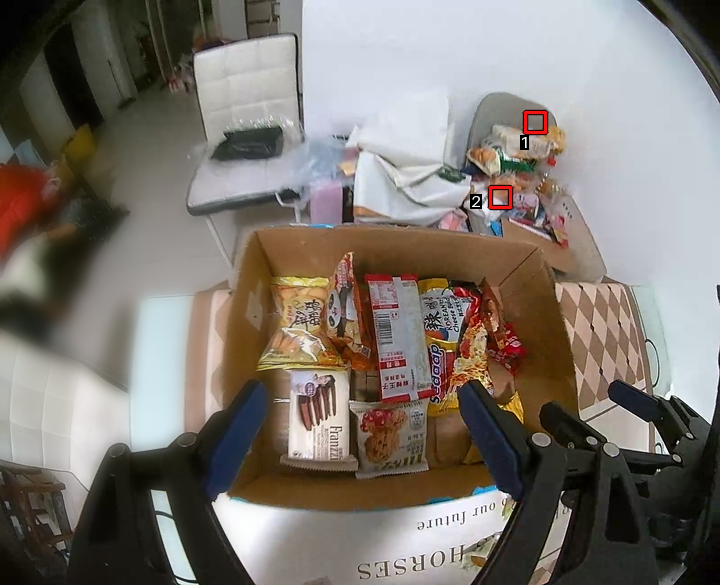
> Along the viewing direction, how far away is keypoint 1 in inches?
26.9 inches.
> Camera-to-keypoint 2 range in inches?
30.4 inches.
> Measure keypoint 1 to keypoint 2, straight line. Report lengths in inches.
14.2 inches.
